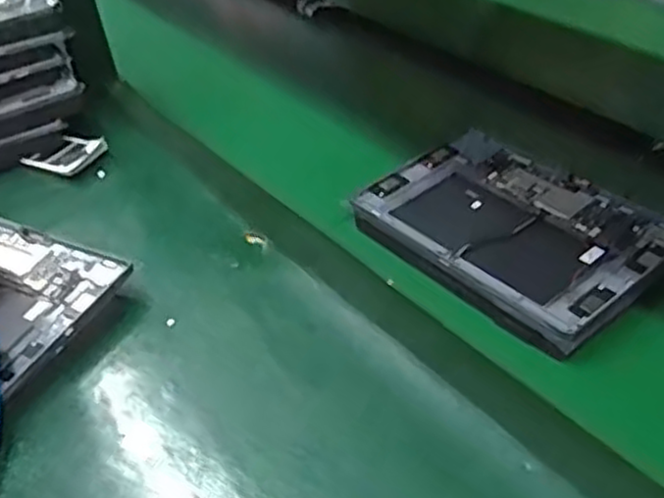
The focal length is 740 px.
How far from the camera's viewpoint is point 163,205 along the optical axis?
2.524 feet

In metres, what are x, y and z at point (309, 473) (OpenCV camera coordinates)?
(-0.015, 0.153, 0.491)

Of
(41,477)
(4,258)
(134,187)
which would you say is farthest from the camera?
(134,187)

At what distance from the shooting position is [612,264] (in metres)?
0.588

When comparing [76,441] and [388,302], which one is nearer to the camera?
[76,441]

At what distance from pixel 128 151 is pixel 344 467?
1.622 ft

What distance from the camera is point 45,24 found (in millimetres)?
852

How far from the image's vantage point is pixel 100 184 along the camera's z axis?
0.820 metres

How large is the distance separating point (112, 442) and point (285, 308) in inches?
6.91

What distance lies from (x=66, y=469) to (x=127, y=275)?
0.583ft

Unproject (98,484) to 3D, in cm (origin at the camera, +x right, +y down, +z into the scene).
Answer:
(-16.3, 16.5, 50.9)

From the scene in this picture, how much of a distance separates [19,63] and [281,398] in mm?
533

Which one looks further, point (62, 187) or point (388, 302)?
point (62, 187)

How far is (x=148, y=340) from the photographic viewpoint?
607 mm

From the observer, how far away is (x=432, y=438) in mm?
489

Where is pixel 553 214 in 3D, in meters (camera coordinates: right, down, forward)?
(0.195, -0.030, 0.644)

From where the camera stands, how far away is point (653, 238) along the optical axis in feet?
1.991

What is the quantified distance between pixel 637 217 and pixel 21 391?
20.59 inches

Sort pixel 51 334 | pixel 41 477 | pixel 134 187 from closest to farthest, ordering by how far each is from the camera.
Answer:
pixel 41 477
pixel 51 334
pixel 134 187

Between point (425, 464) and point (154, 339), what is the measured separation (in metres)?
0.255

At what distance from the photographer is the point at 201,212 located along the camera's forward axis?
0.741 m

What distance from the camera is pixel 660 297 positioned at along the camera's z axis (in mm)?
575

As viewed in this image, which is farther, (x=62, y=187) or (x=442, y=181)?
(x=62, y=187)
